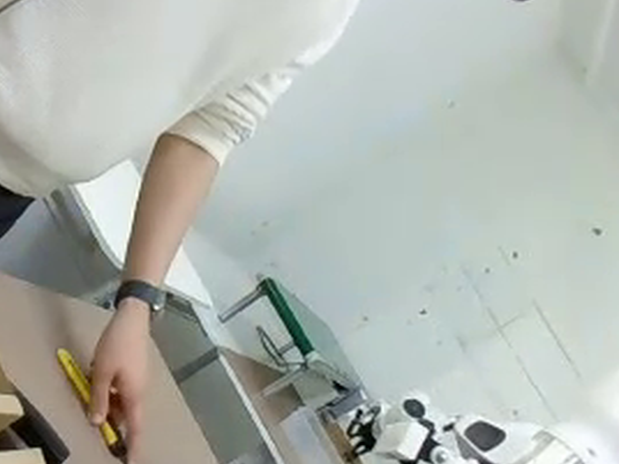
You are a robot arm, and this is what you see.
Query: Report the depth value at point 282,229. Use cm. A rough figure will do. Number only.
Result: 368
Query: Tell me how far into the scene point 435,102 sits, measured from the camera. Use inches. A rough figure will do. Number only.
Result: 141
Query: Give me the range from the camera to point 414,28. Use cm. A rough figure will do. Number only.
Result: 311
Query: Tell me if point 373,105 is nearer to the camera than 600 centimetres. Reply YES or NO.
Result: YES
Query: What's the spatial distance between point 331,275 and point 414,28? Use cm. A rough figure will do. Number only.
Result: 111
